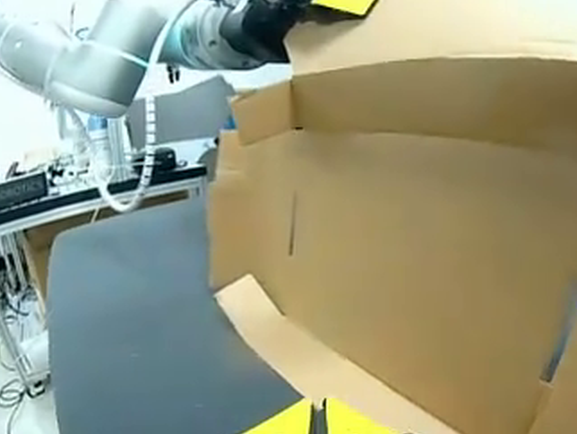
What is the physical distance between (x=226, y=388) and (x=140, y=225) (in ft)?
1.465

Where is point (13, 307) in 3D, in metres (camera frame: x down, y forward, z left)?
(0.441, 1.687, 1.585)

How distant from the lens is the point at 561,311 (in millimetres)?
113

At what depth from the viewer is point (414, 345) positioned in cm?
18.0

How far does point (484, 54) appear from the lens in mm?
130

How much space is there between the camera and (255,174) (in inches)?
11.97

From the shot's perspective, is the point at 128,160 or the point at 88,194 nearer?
the point at 88,194

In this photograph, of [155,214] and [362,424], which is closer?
[362,424]

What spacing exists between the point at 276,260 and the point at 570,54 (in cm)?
23.9

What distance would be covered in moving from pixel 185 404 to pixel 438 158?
0.634 feet

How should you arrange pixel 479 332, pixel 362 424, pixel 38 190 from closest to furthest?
1. pixel 362 424
2. pixel 479 332
3. pixel 38 190

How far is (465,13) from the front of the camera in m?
0.145

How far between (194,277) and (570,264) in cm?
33.9

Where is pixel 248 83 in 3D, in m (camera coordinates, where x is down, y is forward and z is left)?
(-1.309, 3.520, 0.406)

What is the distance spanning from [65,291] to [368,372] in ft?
1.080

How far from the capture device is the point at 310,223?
0.829 ft

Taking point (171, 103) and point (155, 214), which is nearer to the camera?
point (155, 214)

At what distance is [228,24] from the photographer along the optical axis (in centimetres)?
32.3

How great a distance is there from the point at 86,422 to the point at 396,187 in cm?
22.4

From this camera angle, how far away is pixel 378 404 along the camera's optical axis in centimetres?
18.7

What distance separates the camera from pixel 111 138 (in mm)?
1322

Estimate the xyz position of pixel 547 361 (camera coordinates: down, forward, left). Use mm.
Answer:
(54, 116, -103)

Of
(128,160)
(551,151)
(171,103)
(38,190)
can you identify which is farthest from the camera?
(171,103)
